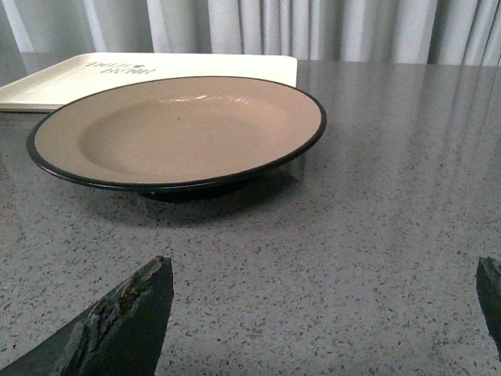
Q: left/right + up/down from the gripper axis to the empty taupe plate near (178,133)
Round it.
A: left by 11 cm and down by 6 cm
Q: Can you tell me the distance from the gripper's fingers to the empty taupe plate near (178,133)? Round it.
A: 28 cm
